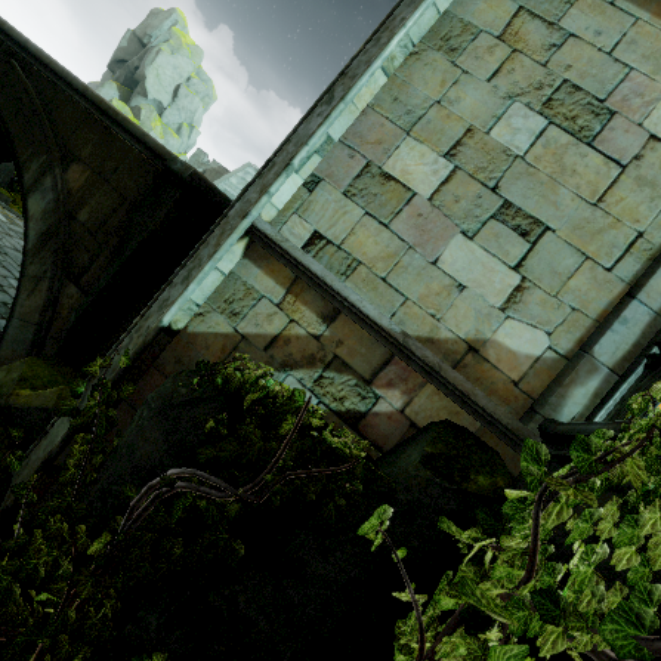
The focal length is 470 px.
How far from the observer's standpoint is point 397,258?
16.1ft

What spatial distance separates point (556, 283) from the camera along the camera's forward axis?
15.7ft

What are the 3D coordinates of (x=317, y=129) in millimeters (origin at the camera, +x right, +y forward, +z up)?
(-153, 4810, 2110)

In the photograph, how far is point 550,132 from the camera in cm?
488

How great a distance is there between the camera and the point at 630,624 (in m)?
1.95

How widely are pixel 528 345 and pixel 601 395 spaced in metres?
0.73

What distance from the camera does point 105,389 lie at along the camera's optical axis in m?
4.58

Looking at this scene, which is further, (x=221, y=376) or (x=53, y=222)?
(x=53, y=222)

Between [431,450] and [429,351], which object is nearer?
[431,450]

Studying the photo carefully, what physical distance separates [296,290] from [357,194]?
120 centimetres

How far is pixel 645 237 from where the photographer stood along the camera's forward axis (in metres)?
4.75

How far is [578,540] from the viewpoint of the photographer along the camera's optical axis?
2.55 metres

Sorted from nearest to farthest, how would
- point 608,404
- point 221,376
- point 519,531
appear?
point 519,531
point 221,376
point 608,404

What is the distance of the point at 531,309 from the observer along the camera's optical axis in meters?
4.78

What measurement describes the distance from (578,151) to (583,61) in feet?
3.16

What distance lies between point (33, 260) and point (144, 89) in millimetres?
43032

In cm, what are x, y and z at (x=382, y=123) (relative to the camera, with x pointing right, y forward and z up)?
(54, 500, 223)

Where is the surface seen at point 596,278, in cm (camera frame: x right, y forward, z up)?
(251, 476, 52)

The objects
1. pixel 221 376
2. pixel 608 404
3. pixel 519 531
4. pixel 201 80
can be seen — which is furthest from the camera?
pixel 201 80

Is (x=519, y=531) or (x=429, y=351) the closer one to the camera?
(x=519, y=531)

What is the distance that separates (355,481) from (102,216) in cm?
648

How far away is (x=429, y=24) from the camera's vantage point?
16.5 feet

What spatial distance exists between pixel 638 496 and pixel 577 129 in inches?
150
